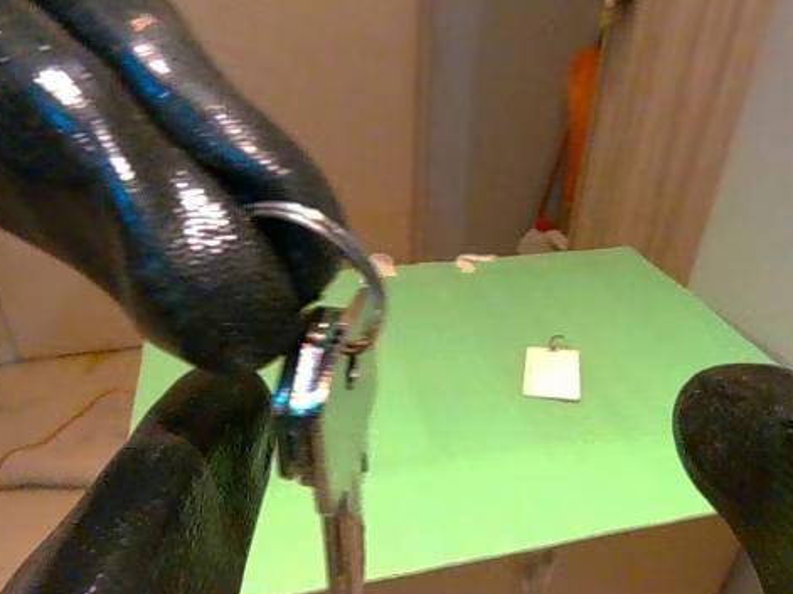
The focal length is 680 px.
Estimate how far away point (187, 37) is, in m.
0.08
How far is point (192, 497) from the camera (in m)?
0.07
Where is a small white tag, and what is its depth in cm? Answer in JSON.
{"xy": [551, 372], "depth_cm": 64.3}
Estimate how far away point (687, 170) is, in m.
0.92
